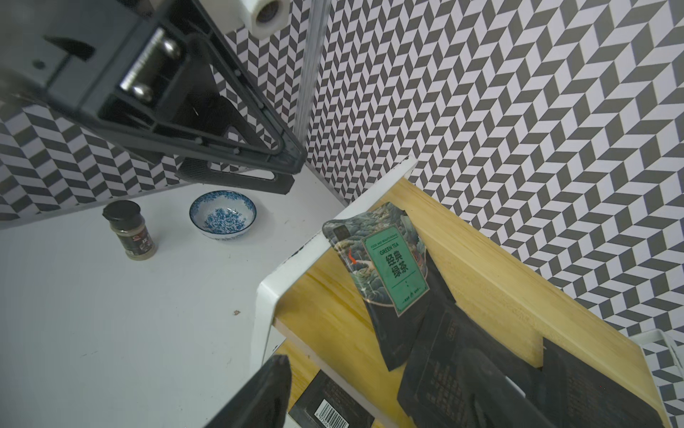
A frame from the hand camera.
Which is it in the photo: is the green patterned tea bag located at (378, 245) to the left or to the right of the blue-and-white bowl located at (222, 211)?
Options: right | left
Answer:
right
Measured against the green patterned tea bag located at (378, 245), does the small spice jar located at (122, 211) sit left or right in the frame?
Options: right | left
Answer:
left
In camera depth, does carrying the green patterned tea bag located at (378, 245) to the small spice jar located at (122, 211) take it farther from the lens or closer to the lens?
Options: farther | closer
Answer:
farther
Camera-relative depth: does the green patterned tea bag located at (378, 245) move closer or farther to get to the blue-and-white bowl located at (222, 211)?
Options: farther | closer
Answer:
farther
